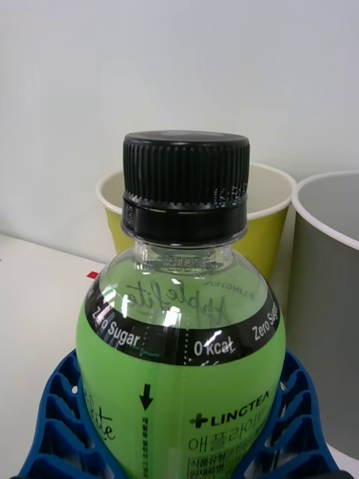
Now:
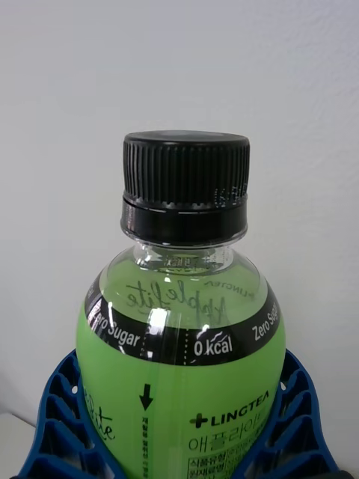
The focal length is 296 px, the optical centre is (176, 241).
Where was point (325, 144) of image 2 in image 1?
out of view
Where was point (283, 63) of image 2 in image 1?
out of view
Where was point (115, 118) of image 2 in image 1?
out of view
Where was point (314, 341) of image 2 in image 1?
[266, 41]
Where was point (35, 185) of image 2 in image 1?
out of view
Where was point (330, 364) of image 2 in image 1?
[273, 61]
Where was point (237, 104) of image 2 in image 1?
out of view
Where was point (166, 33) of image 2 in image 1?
out of view
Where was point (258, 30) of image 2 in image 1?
out of view
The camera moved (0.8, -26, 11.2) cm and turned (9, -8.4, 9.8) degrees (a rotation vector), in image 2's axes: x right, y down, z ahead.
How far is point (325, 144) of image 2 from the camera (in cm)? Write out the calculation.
Match in image 1: out of view, so can't triangulate
Estimated depth ≈ 16.9 cm
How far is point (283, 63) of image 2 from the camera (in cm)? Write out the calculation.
Match in image 1: out of view, so can't triangulate
Estimated depth ≈ 16.4 cm
